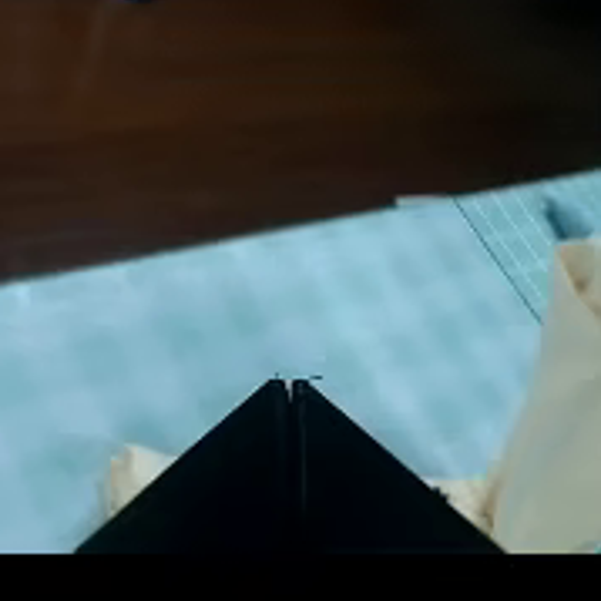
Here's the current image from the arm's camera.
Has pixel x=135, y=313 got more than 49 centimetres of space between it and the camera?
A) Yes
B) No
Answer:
A
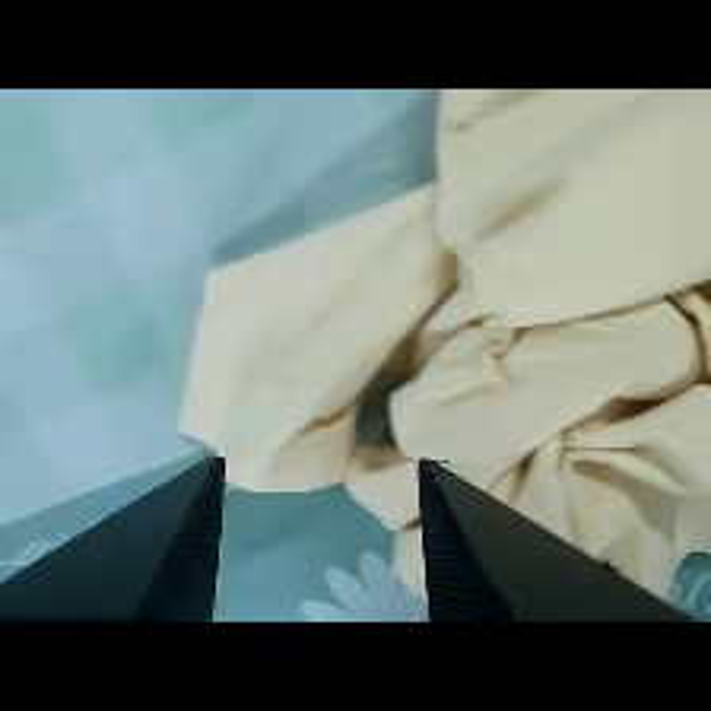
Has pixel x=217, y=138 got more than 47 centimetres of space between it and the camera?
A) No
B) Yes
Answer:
A
